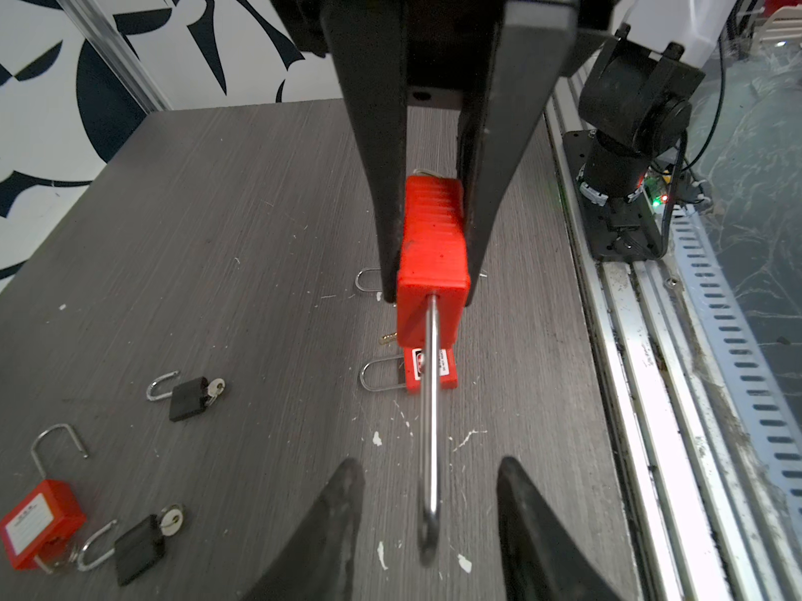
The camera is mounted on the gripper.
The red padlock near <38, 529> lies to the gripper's left.
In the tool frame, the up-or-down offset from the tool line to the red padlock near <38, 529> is 187 mm down.
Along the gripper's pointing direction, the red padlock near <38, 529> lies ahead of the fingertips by 97 mm.
